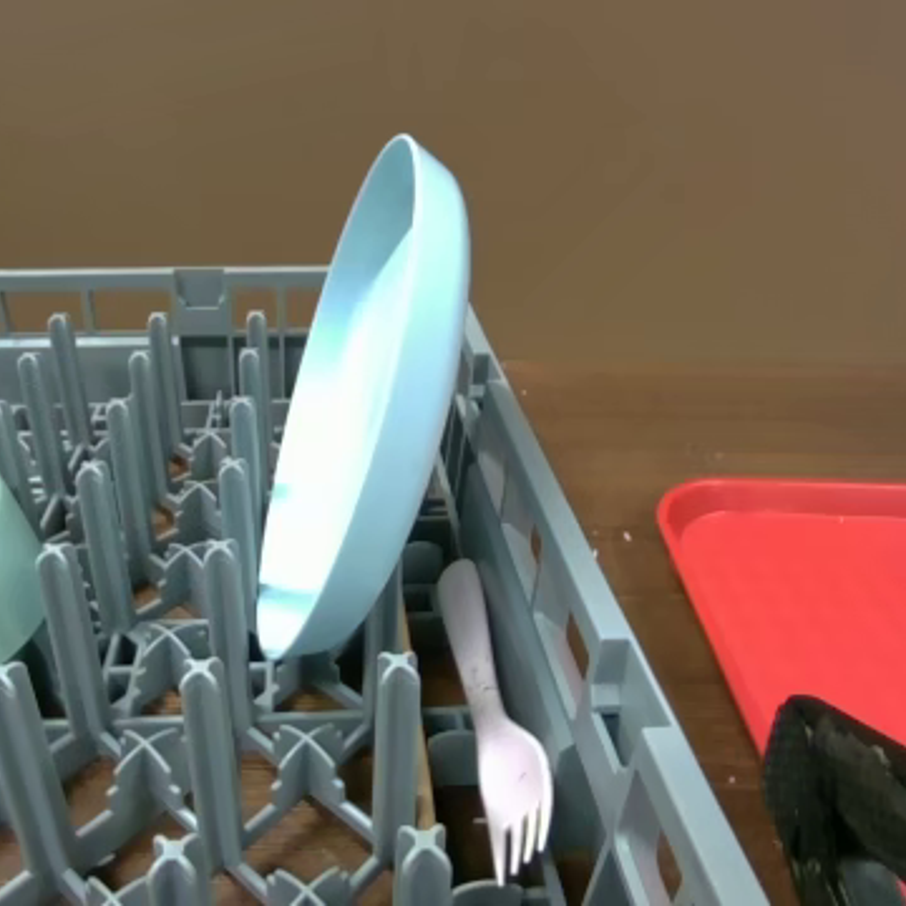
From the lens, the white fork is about 24.5 cm away.
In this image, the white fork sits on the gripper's right.
